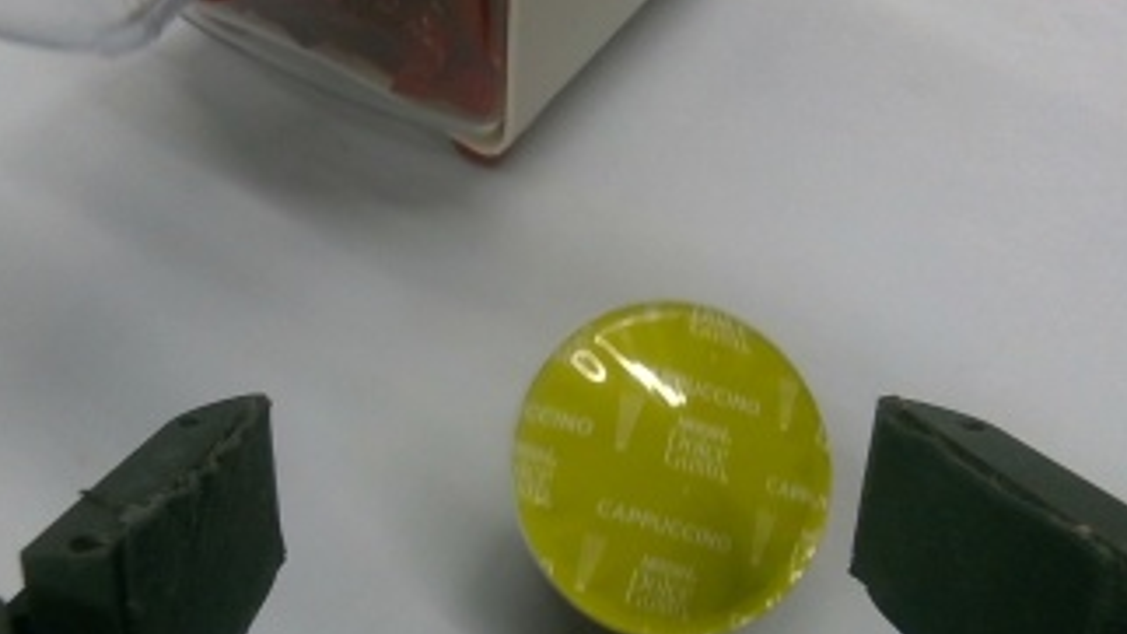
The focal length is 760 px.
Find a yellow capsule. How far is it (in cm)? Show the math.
Pixel: (673, 471)
Edges: (512, 472), (831, 472)
Size in the image = 831 - 512 = 319 px
True size: about 5.3 cm
Depth = focal length * true size / size in the image = 760 * 5.3 / 319 = 12.6 cm
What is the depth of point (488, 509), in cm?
15.4
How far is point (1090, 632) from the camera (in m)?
0.06
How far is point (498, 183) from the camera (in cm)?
19.8
